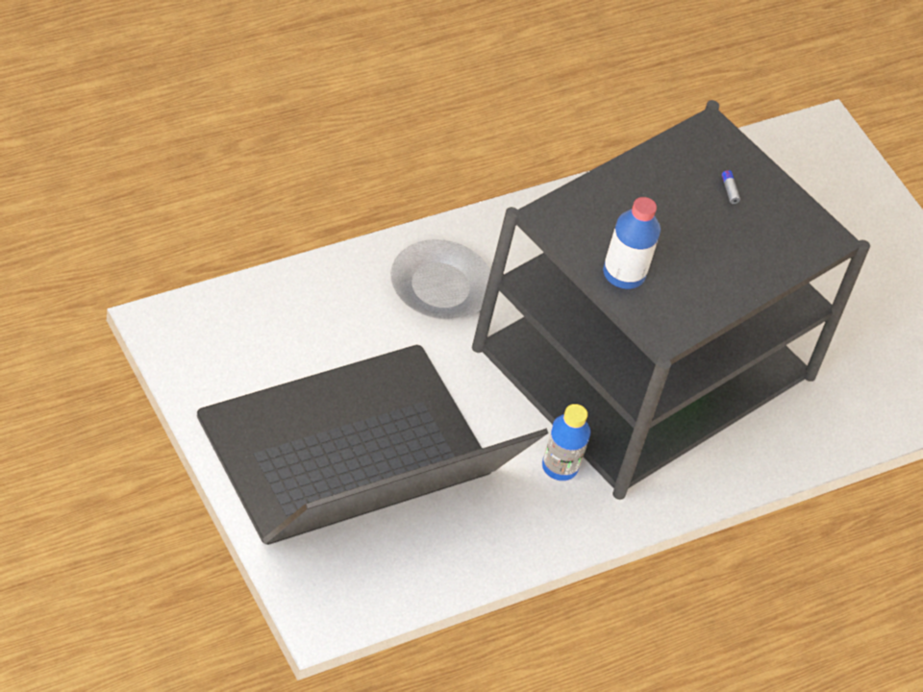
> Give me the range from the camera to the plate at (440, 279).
Around 4.00 m.
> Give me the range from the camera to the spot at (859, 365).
Around 4.02 m.
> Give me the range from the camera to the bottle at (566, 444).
Around 3.74 m.
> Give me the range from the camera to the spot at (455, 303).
Around 3.97 m.
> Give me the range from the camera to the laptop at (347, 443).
Around 3.77 m.
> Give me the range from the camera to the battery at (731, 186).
Around 3.78 m.
